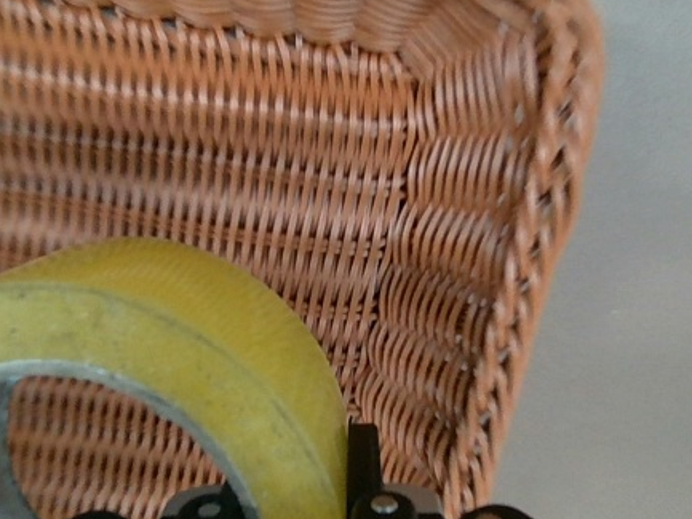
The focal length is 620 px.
Q: How far off is the tape at (141, 328) from whoever took this picture?
A: Approximately 11.0cm.
Q: Tell me if the point at (417, 403) is beyond 30cm from the camera. True or false?
A: False.
Q: What distance separates the point at (432, 409) from the camera?
A: Approximately 20.5cm.
